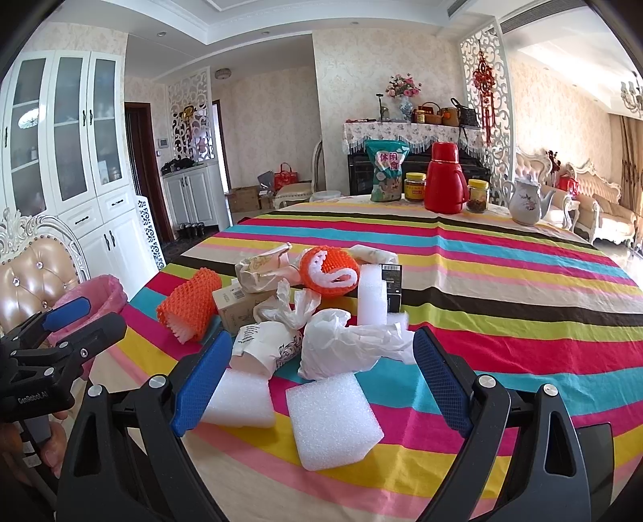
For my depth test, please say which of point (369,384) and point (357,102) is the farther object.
Seen from the camera, of point (369,384) and point (357,102) the further one is point (357,102).
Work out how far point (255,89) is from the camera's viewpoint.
The camera is separated from point (255,89) by 3.35m.
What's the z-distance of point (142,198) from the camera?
Relative to the camera, point (142,198) sits at a depth of 1.77m.
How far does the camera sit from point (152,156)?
The distance from the camera to point (152,156) is 2.53m.
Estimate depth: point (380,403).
The z-distance from the camera to point (380,403) is 0.22m.
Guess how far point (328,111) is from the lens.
The distance between the camera and point (328,111) comes out to 2.41m.
